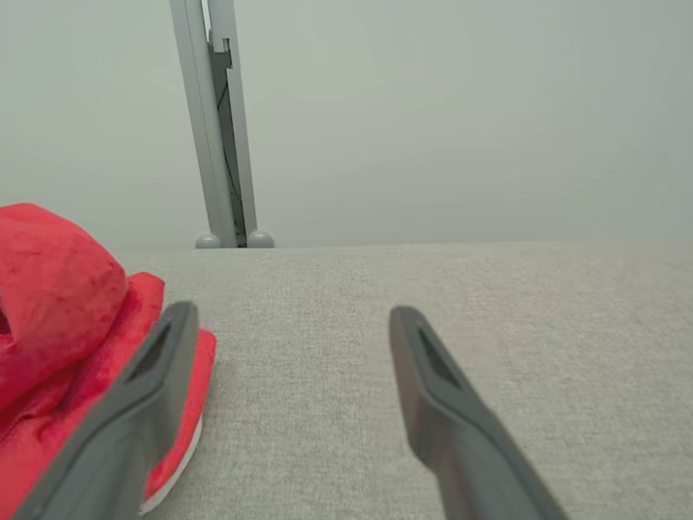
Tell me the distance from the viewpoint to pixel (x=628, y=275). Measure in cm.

35.9 cm

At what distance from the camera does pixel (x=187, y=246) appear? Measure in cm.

71.6 cm

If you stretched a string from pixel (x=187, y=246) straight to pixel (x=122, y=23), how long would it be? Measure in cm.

30.0 cm

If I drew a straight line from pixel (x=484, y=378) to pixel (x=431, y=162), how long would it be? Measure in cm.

46.6 cm

